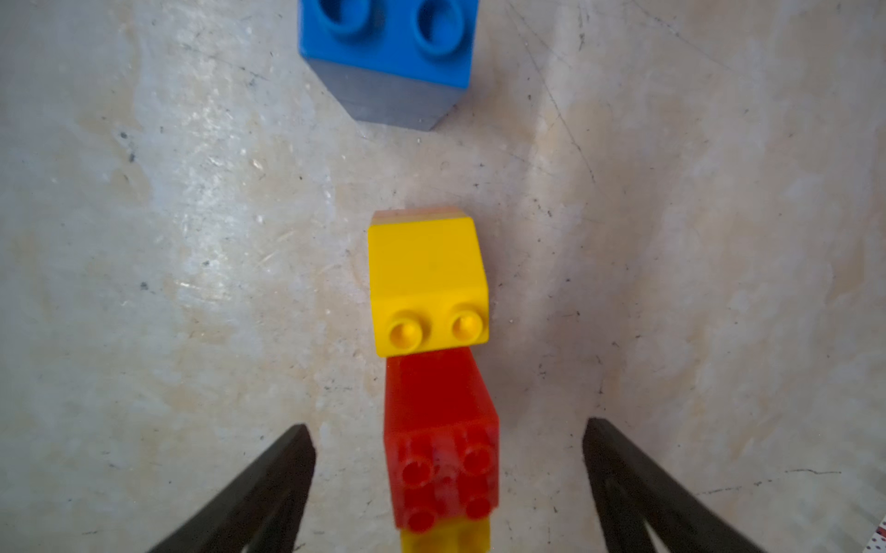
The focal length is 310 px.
Discarding the one that sits higher in the picture, which of the blue lego bar or the red block at [441, 417] is kept?
a) the red block
b) the blue lego bar
-> a)
In a Cartesian frame with y pointing up over the image, would subtracting the y of the red block at [441, 417] from the y of the blue lego bar give a negative or positive number?
a) negative
b) positive
-> b)
